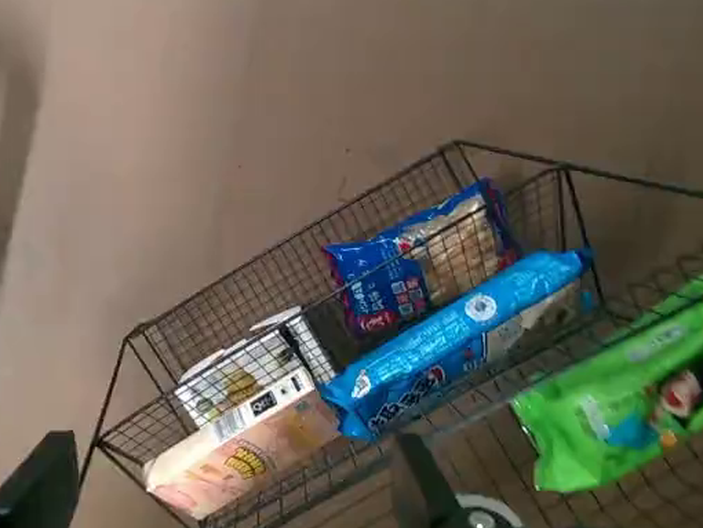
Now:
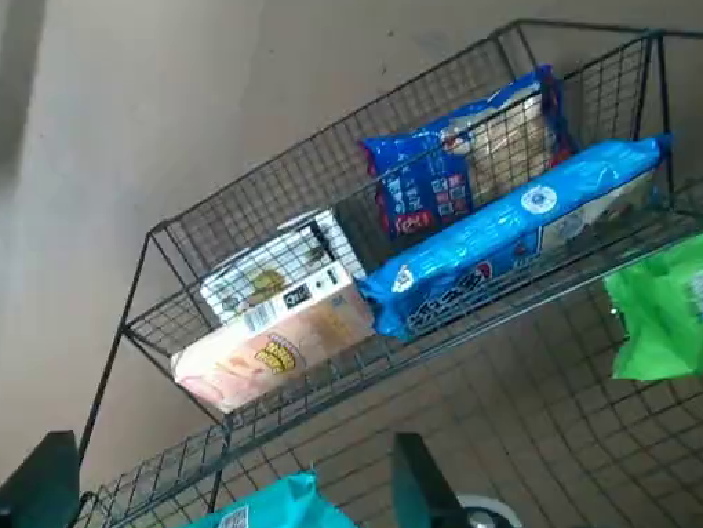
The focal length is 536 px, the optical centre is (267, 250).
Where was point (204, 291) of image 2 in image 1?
[181, 396]
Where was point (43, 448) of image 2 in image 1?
on the gripper
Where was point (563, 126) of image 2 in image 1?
[508, 234]
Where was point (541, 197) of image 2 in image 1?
[482, 305]
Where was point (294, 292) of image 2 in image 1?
[260, 399]
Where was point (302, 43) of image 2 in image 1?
[268, 160]
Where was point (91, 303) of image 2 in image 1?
[69, 407]
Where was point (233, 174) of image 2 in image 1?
[207, 279]
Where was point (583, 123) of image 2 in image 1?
[528, 230]
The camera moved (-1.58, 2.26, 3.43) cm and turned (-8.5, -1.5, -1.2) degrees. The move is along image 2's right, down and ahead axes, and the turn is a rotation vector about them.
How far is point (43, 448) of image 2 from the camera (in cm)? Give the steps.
Match in image 1: it moves with the camera, so can't triangulate
Depth by eye: about 12.5 cm
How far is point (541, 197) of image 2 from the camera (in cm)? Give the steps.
Match in image 1: (482, 305)
Lens distortion: small
Corrected for the turn = (482, 305) rotated by (8.5, 1.5, 1.2) degrees = (497, 230)
Parallax in x = 497 - 541 = -44 px
Pixels from centre = 497 - 267 = 230 px
Depth = (focal length * move right - pixels from centre * move ahead) / parallax = (536 * (-1.58) - 230 * 3.43) / (-44) = (-846.88 - 788.9) / (-44) = -1635.78 / (-44) = 37.2 cm
